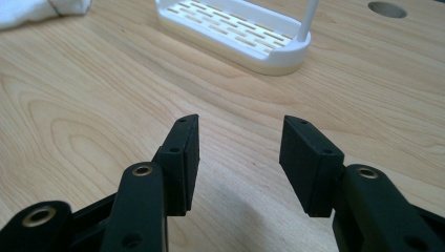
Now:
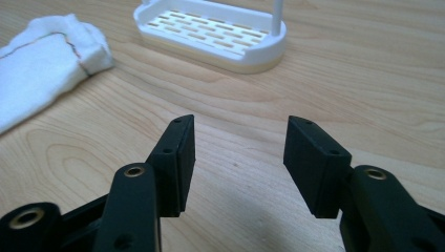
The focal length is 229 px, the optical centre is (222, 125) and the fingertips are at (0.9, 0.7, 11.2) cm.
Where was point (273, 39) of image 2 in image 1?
[298, 44]
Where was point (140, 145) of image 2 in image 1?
[155, 131]
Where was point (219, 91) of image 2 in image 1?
[239, 88]
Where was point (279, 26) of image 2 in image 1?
[306, 33]
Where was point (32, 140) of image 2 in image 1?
[34, 111]
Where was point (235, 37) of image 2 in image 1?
[257, 37]
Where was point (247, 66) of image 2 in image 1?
[269, 67]
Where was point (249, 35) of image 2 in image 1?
[271, 37]
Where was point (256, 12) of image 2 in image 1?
[281, 15]
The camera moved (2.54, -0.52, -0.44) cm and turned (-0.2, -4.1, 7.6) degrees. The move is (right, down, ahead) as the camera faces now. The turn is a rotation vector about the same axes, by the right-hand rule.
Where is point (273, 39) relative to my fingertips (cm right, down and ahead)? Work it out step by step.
Match in image 1: (298, 44)
Lens distortion: small
Corrected for the turn = (298, 44) rotated by (0.2, 4.1, -7.6) degrees = (305, 30)
Shift in x = 305 - 273 = 32 px
Pixels from centre = 305 - 222 = 83 px
Depth = (focal length * move right - pixels from centre * move ahead) / shift = (229 * 2.54 - 83 * (-0.44)) / 32 = (581.66 - (-36.52)) / 32 = 618.18 / 32 = 19.3 cm
Right of the camera = (x - centre x) * depth / focal length = (273 - 222) * 19.3 / 229 = 4.3 cm
Down from the camera = (y - centre y) * depth / focal length = (39 - 125) * 19.3 / 229 = -7.2 cm
From the fingertips = (right, down, depth) - fingertips = (4.3, -7.2, 19.3) - (0.9, 0.7, 11.2) = (3.4, -7.9, 8.1) cm
Is that point where the fingertips would close? no
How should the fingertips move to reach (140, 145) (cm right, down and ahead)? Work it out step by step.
Match in image 1: (155, 131)
Lens distortion: small
Corrected for the turn = (155, 131) rotated by (0.2, 4.1, -7.6) degrees = (174, 138)
Shift in x = 174 - 140 = 34 px
Pixels from centre = 174 - 222 = -48 px
Depth = (focal length * move right - pixels from centre * move ahead) / shift = (229 * 2.54 - (-48) * (-0.44)) / 34 = (581.66 - 21.12) / 34 = 560.54 / 34 = 16.5 cm
Right of the camera = (x - centre x) * depth / focal length = (140 - 222) * 16.5 / 229 = -5.9 cm
Down from the camera = (y - centre y) * depth / focal length = (145 - 125) * 16.5 / 229 = 1.4 cm
From the fingertips = (right, down, depth) - fingertips = (-5.9, 1.4, 16.5) - (0.9, 0.7, 11.2) = (-6.8, 0.7, 5.3) cm
Is that point where the fingertips would close? no
